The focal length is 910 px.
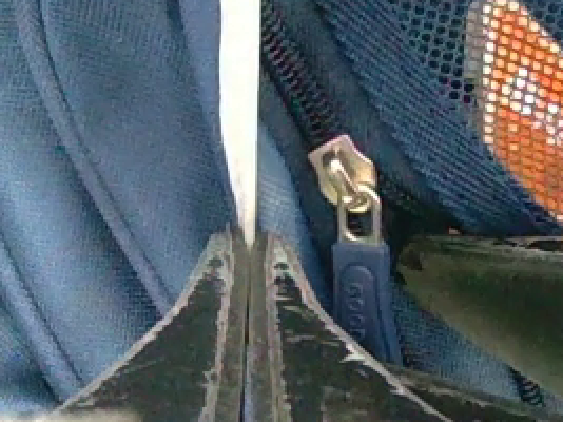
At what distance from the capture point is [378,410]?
8.2cm

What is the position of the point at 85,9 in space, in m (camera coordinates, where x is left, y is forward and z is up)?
(0.033, 0.152, 0.034)

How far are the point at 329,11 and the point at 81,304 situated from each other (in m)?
0.071

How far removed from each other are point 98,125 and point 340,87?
0.142ft

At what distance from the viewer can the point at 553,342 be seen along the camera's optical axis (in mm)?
156

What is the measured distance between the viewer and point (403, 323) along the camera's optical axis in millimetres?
173

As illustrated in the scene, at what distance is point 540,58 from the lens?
0.160 meters

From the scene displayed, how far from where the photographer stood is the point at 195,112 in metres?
0.161

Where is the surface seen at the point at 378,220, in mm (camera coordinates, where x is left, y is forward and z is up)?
(-17, 163, -1)

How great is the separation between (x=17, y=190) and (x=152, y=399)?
0.091 m

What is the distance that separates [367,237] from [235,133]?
0.032 metres

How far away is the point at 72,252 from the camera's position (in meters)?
0.169

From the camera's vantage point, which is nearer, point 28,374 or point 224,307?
point 224,307

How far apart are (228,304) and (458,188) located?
2.66 inches

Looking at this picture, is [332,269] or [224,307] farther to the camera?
[332,269]

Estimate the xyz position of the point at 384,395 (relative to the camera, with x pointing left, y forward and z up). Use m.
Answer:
(-0.010, 0.087, -0.017)

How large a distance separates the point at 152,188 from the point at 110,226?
11mm

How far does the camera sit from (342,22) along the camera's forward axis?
0.155 metres

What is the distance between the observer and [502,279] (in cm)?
15.7

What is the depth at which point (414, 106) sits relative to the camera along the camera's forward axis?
0.160 m
